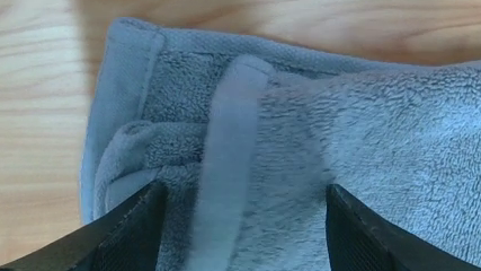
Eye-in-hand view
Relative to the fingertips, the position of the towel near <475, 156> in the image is higher.
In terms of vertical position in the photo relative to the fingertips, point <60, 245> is further down.
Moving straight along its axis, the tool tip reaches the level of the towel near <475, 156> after 16 millimetres.
